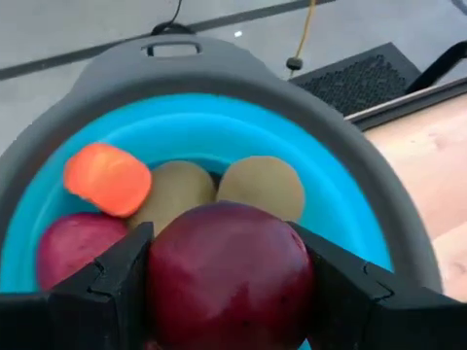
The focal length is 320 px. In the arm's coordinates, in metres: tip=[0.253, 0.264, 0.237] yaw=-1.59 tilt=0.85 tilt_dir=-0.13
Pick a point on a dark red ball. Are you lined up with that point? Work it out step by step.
Dark red ball: at (79, 250)
Going straight down, the gripper lands at: (219, 233)
Error right in the image: about -0.054 m
Error up in the image: about 0.001 m
Image right, in the arm's axes = (cos(yaw), sin(yaw)) = (cos(-1.59), sin(-1.59)) = (-0.019, -1.000)
Image up, in the arm's axes = (-sin(yaw), cos(yaw)) = (1.000, -0.019)
Move = error right * image right + error up * image up = -0.054 * (-0.019, -1.000) + 0.001 * (1.000, -0.019) = (0.002, 0.054) m
Target = tip + move = (0.253, 0.264) + (0.002, 0.054) = (0.255, 0.318) m
Distance to move = sqrt(0.002^2 + 0.054^2) = 0.054 m
Lined up (within 0.02 m)? 0.054 >= 0.02, so no
